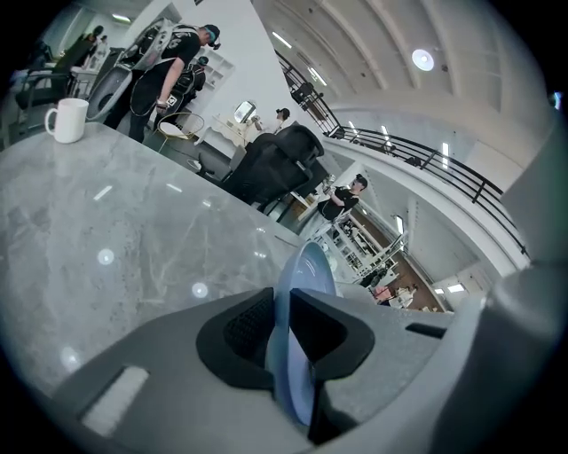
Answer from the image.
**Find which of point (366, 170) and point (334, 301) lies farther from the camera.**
point (366, 170)

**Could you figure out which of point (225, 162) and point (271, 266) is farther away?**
point (225, 162)

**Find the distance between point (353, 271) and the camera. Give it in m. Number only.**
2.74

